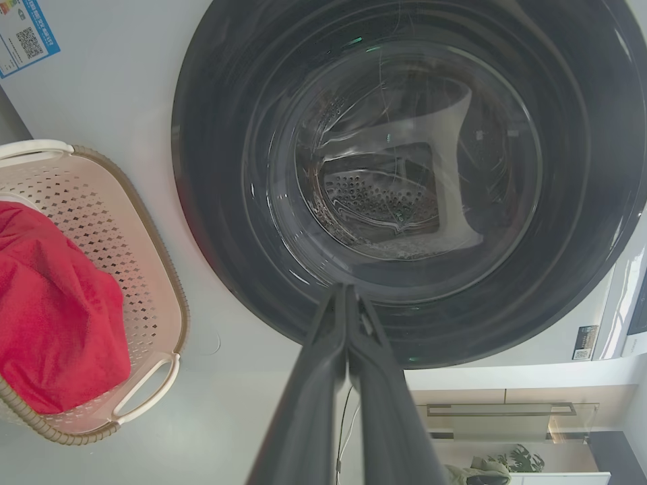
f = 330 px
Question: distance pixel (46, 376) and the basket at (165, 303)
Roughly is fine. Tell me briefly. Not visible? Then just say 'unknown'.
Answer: Roughly 15 cm.

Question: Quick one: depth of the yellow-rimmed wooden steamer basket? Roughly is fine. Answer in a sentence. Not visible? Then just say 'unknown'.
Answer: unknown

